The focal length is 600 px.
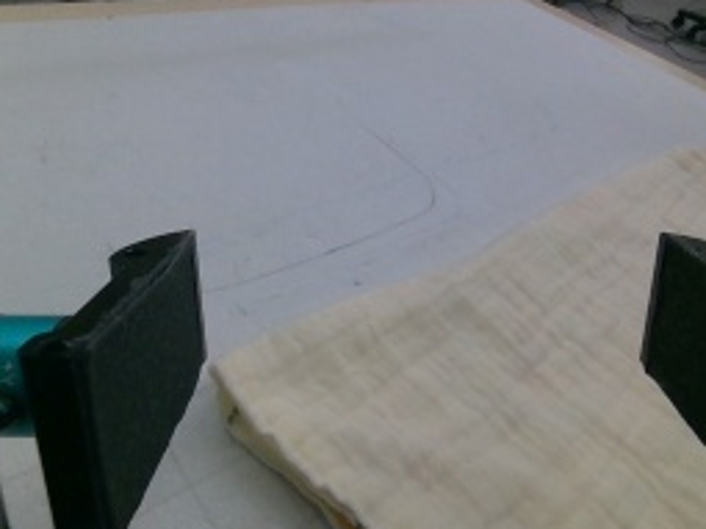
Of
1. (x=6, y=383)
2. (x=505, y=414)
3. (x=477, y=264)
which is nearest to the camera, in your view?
(x=6, y=383)

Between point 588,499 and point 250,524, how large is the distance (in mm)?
95

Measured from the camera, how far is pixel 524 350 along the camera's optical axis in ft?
0.696

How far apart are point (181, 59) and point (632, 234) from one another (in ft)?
0.833

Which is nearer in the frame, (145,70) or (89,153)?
(89,153)

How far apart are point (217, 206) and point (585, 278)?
6.08 inches

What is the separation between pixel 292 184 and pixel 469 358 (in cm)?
10.9

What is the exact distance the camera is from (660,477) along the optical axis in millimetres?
183

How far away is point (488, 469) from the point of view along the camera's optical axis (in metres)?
0.174

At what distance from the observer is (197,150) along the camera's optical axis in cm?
26.6

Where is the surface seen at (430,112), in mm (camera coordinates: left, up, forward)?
(-44, 87, 340)

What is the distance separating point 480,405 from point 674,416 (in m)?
0.070

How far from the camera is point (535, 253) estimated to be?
25.6 centimetres

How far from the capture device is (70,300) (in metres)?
0.191

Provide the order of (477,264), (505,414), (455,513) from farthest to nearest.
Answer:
1. (477,264)
2. (505,414)
3. (455,513)

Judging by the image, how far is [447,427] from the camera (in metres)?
0.182

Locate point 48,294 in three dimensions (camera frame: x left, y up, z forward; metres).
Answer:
(0.095, -0.009, 0.191)

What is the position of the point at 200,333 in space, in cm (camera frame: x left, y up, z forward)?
(2.5, -1.1, 10.1)

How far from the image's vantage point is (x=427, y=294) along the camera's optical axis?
0.224m

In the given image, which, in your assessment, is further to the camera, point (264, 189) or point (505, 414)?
point (264, 189)

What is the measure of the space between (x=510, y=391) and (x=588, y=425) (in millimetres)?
26

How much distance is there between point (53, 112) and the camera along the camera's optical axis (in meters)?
0.267
